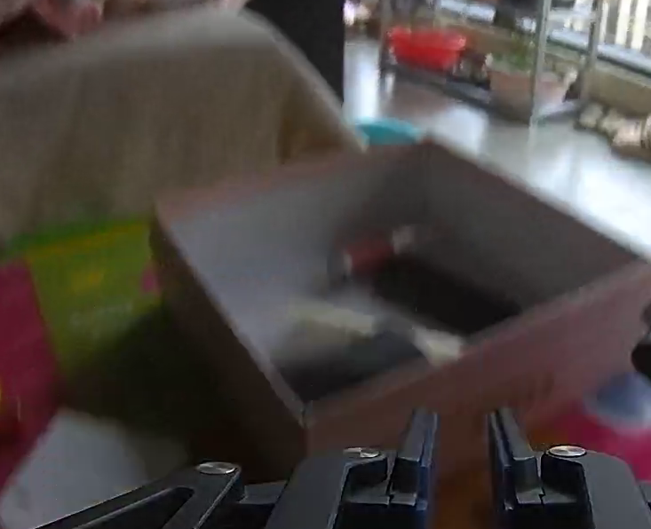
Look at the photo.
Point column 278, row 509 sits 3.2 inches from the camera.
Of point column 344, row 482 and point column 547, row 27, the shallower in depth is point column 344, row 482.
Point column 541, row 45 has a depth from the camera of 80.9 inches.
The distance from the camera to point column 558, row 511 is 3.5 inches.
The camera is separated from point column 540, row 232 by 14.4 inches.
